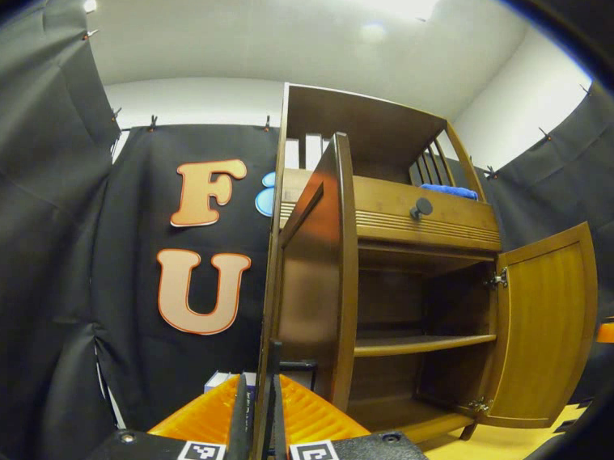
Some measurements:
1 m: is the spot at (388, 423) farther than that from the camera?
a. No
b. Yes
a.

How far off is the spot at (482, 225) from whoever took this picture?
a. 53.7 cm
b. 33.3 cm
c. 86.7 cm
a.

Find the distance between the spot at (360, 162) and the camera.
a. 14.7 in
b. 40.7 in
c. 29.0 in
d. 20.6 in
b.

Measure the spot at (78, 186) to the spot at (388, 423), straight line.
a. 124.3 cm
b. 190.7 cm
a.

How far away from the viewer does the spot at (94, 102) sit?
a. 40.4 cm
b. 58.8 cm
b.

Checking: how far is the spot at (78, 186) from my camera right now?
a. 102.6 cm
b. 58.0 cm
b.

